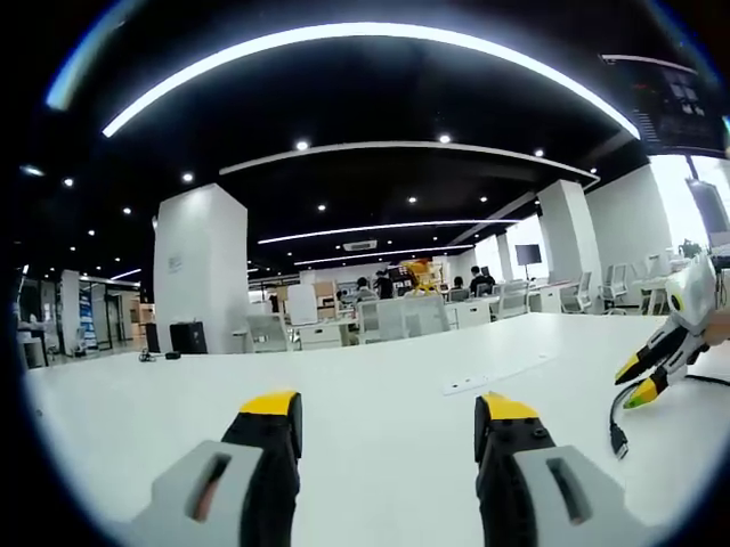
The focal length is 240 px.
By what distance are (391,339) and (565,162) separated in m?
4.32

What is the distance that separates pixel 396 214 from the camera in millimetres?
5135

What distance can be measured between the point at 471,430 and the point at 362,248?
16.533 ft

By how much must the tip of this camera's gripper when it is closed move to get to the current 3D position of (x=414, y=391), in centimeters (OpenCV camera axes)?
(6.0, 16.0, 30.1)

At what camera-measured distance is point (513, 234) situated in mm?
5297

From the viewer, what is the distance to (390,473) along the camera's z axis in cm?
19.4

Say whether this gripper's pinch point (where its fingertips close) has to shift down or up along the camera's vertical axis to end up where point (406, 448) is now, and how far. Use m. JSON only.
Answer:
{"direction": "down", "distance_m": 0.152}

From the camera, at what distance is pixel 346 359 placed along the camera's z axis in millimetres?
754

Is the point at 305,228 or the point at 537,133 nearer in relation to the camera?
the point at 537,133

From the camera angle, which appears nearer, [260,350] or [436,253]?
[260,350]

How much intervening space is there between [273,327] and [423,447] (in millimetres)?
2244

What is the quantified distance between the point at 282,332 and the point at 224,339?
826 mm

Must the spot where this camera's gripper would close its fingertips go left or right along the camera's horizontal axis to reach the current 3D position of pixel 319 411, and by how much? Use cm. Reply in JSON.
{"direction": "left", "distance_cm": 11.0}

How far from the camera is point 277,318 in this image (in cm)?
215.0

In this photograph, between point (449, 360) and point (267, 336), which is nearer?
point (449, 360)

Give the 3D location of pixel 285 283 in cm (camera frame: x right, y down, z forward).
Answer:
(-223.6, 4.4, 515.2)

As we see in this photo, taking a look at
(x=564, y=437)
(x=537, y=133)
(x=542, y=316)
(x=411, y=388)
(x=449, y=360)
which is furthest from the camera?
(x=537, y=133)

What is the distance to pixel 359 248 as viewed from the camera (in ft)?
16.96

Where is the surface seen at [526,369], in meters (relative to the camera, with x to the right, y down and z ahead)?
(0.289, 0.180, 0.405)

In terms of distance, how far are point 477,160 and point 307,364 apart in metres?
3.76

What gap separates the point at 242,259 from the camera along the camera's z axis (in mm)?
2975

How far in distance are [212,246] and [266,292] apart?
304.3 centimetres

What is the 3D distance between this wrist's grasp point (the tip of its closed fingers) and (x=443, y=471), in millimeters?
169

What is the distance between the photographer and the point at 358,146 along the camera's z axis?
2.41m

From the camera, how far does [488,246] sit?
549.2 cm

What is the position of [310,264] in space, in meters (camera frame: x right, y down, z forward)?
(-1.619, -0.359, 5.135)

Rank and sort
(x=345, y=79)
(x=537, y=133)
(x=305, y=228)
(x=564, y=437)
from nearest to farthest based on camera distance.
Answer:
(x=564, y=437) → (x=345, y=79) → (x=537, y=133) → (x=305, y=228)
